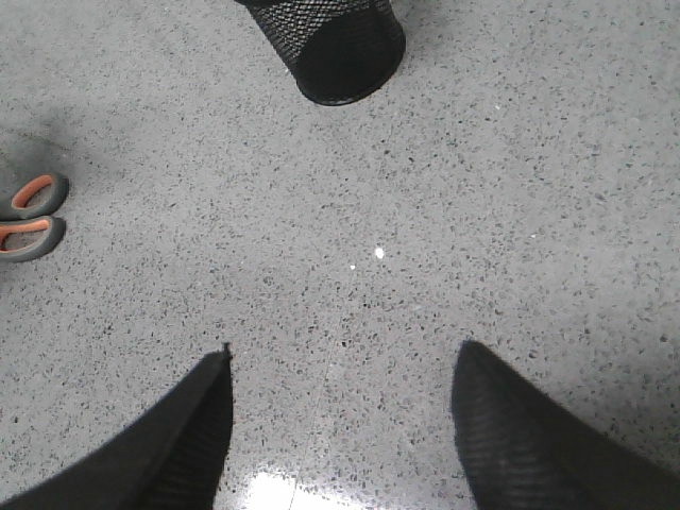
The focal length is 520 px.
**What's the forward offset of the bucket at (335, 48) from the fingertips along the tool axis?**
0.245 m

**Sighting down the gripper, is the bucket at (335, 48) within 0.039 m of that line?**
No

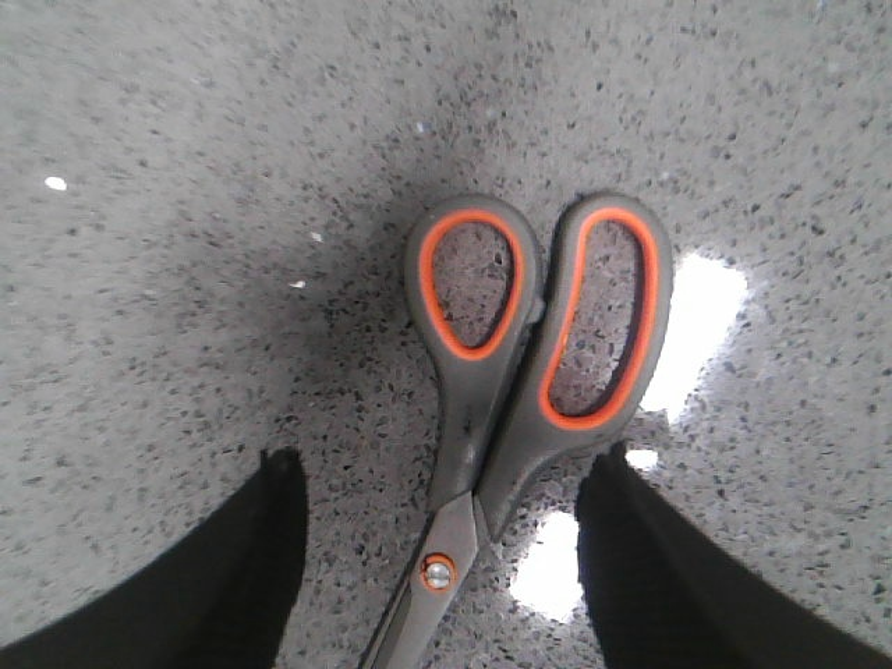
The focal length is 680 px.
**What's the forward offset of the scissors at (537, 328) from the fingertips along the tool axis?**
0.088 m

